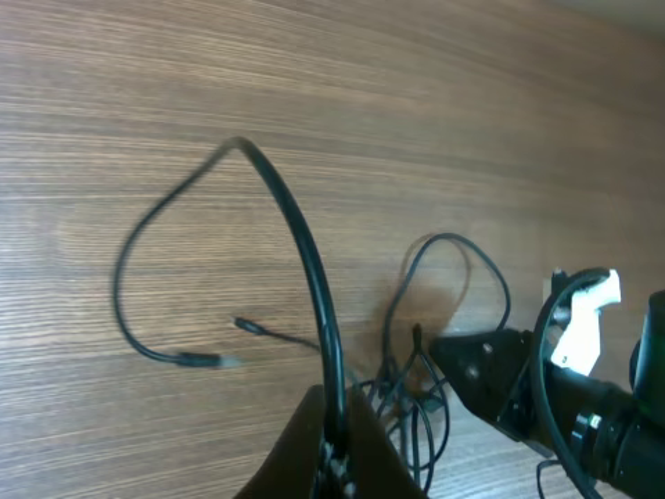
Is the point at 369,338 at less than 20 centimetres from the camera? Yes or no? no
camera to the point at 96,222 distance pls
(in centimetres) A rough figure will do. 31 centimetres
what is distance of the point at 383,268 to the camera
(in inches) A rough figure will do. 15 inches
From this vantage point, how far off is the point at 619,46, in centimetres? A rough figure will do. 59 centimetres
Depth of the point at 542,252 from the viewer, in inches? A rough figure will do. 18 inches
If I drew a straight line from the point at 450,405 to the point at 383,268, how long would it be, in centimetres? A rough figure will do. 13 centimetres
